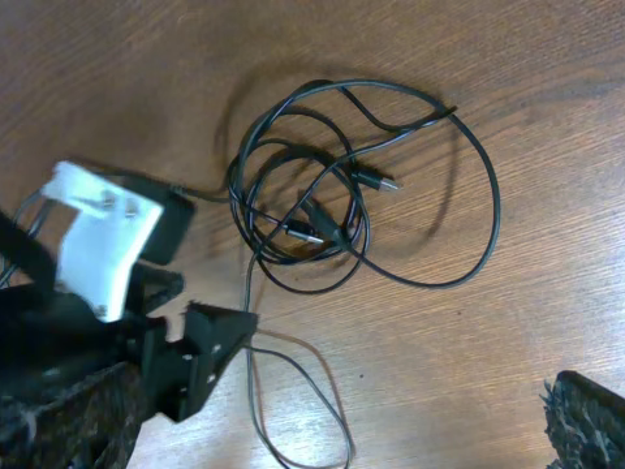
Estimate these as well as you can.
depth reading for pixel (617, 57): 22.7 cm
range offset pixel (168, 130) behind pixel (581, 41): 11.9 cm
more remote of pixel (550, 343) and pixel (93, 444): Pixel (550, 343)
